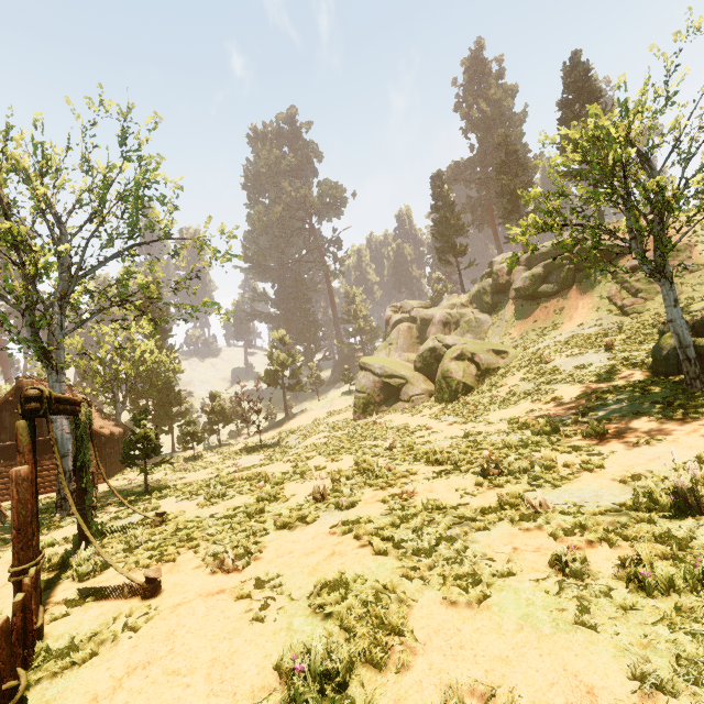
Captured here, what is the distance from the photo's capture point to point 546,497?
682cm

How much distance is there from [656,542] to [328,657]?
4510 millimetres

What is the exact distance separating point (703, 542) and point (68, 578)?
34.5 ft

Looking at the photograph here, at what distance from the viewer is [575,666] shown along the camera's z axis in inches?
128

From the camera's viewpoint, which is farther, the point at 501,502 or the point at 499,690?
the point at 501,502

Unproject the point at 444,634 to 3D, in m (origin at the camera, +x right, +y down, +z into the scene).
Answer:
(1.05, 3.18, 3.97)

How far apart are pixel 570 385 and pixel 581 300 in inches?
514

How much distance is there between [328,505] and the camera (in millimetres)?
8812

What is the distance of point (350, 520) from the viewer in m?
7.49

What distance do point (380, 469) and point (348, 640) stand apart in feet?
24.4

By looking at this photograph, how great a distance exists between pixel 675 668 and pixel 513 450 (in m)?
7.35

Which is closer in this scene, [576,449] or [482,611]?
[482,611]

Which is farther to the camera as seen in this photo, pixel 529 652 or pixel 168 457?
pixel 168 457

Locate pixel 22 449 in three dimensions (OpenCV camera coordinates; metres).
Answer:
(-5.29, 1.56, 5.65)

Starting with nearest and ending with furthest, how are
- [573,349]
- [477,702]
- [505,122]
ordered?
[477,702] → [573,349] → [505,122]

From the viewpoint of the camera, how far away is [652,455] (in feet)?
25.8

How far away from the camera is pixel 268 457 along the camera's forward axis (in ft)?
79.9

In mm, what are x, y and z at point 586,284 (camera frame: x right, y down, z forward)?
(17149, -4940, 25703)

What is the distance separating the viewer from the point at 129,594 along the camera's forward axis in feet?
19.1

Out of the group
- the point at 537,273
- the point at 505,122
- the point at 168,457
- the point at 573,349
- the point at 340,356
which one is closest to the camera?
the point at 573,349

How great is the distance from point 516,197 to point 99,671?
47.7 meters

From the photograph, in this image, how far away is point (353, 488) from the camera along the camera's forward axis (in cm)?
991

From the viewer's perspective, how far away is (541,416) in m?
13.6
